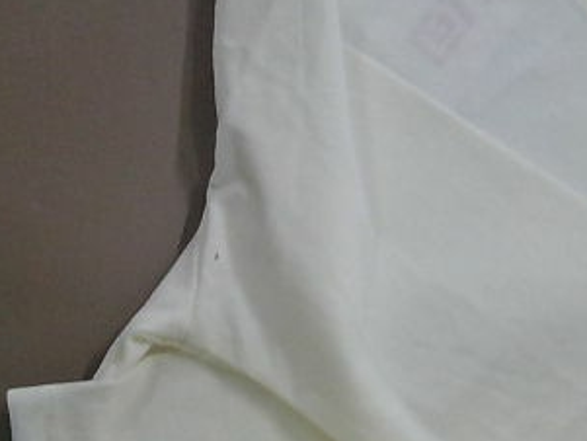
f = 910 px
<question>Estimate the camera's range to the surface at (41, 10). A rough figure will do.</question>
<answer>Estimated at 14 inches.</answer>
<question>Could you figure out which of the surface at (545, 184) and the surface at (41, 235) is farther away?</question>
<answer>The surface at (545, 184), I'd say.</answer>
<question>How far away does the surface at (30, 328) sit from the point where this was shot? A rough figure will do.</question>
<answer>The depth is 13 inches.</answer>
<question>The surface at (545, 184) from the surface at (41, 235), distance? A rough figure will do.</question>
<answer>About 8 inches apart.</answer>
